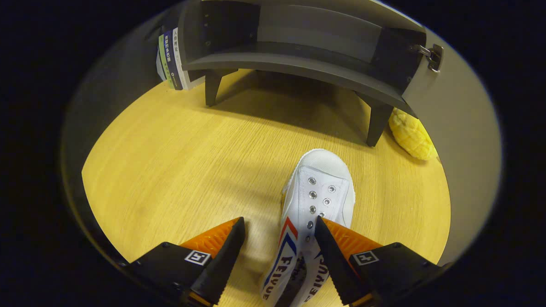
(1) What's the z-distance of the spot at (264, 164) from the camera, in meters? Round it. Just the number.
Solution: 0.21
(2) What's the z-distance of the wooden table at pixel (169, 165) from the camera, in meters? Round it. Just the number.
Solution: 0.21
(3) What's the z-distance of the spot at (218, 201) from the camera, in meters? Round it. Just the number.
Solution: 0.18
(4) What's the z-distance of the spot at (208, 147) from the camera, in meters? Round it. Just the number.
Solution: 0.23
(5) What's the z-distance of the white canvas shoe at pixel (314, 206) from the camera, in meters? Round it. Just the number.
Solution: 0.14
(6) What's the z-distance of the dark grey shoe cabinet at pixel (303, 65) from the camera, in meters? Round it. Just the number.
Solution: 0.15
